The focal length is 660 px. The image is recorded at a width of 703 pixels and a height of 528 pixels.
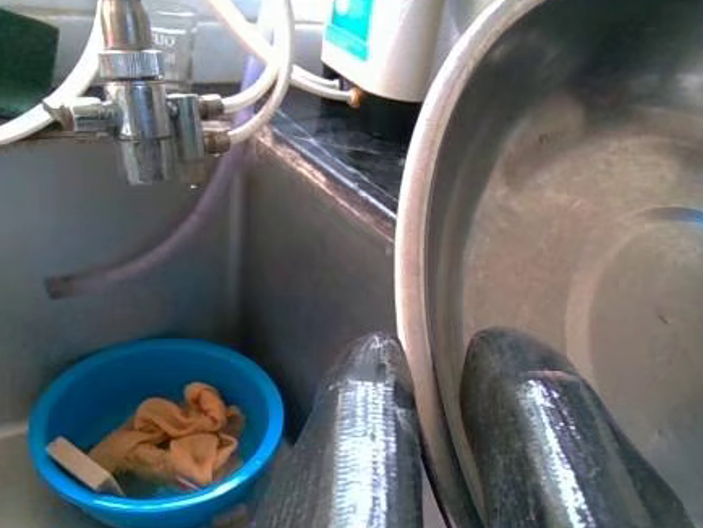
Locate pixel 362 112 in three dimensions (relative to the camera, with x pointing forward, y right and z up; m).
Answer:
(0.468, 0.008, 0.107)

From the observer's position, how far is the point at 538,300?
0.452 feet

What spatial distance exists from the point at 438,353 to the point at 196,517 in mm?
358

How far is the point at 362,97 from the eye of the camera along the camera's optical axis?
462 millimetres

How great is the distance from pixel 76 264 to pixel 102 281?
0.023 metres

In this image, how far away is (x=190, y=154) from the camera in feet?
0.938

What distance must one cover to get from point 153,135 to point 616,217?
7.37 inches

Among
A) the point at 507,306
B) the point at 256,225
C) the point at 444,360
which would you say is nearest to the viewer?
the point at 444,360

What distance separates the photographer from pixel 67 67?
16.87 inches

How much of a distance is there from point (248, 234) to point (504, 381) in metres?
0.421

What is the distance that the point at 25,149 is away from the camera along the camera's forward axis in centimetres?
39.7

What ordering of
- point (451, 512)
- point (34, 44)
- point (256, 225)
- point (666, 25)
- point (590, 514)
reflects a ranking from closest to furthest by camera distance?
point (590, 514), point (451, 512), point (666, 25), point (34, 44), point (256, 225)

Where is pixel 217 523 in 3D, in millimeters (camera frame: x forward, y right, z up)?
(422, -89, -173)

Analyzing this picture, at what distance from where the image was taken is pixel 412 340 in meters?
0.089

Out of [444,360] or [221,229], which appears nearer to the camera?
[444,360]

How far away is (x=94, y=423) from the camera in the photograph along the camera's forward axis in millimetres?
470

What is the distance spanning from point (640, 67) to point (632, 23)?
14 millimetres

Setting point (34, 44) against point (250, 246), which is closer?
point (34, 44)

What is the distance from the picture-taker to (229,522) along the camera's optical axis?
0.425 metres

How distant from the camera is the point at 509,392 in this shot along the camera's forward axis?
0.074 m

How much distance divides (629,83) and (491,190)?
0.054 m

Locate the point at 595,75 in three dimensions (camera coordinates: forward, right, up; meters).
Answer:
(0.156, 0.059, 0.046)

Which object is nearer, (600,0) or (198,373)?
(600,0)
